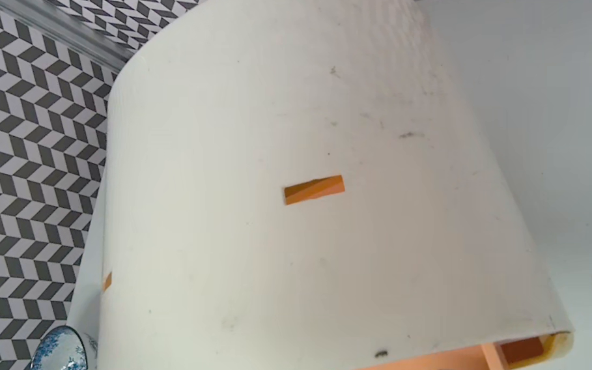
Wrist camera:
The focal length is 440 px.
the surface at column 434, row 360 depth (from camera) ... 7.0in
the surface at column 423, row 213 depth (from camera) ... 6.5in
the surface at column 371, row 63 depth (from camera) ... 7.5in
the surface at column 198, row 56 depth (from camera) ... 7.6in
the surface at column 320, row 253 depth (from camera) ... 6.0in
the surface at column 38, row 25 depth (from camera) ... 22.8in
